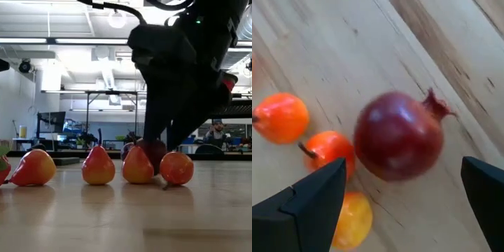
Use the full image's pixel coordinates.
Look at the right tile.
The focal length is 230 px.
Tell me the distance from the camera to the dark red pomegranate at 399,136. Report lengths in centimeters.
Answer:
10.7 cm
To aim straight at the dark red pomegranate at 399,136, how far up or down in the gripper's frame should the gripper travel? Report lengths in centimeters.
Answer:
up 1.3 cm
how far left-right is the dark red pomegranate at 399,136 relative to the hand
Report lengths in centimeters.
Answer:
left 0.5 cm
